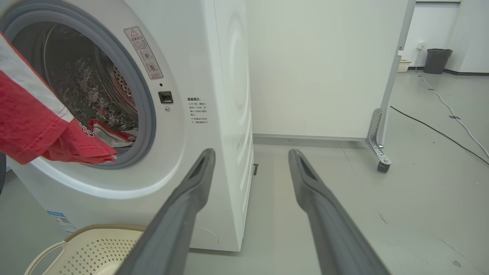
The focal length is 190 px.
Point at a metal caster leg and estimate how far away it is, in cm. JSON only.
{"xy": [384, 161], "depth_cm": 78.6}
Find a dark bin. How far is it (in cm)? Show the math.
Pixel: (438, 54)
Edges: (426, 58), (446, 63)
Size in pixels = √((446 − 426)² + (63 − 58)²) = 21 px
Actual size ≈ 24.1 cm
Depth = focal length × actual size ÷ size in pixels = 190 × 24.1 ÷ 21 = 218.0 cm
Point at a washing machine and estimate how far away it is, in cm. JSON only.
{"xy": [140, 61], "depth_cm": 29.4}
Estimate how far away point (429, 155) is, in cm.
88.5
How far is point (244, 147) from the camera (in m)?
0.55
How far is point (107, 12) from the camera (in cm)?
26.2
